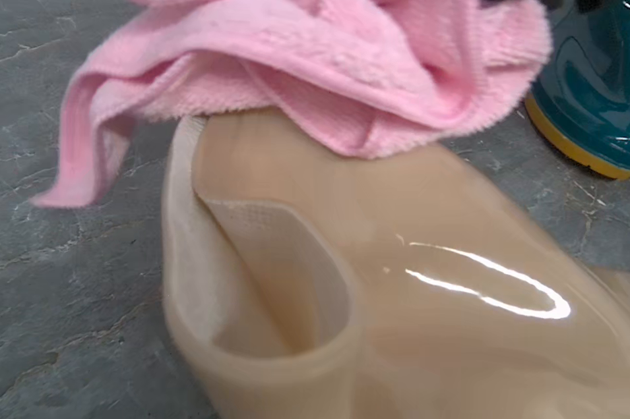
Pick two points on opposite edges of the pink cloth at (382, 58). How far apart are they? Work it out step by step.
Actual size ≈ 13.1 cm
Endpoints: (143, 12), (526, 87)
Size in the image = √((526 - 143)² + (87 - 12)²) = 390 px
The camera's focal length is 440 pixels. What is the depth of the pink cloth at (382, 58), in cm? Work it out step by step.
Distance from the camera = focal length · actual size / size in the image = 440 · 13.1 / 390 = 14.8 cm
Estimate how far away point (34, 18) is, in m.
0.307
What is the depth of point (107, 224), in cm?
22.3
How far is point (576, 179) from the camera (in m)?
0.333
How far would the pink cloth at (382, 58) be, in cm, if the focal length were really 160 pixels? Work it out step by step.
Distance from the camera = focal length · actual size / size in the image = 160 · 13.1 / 390 = 5.4 cm
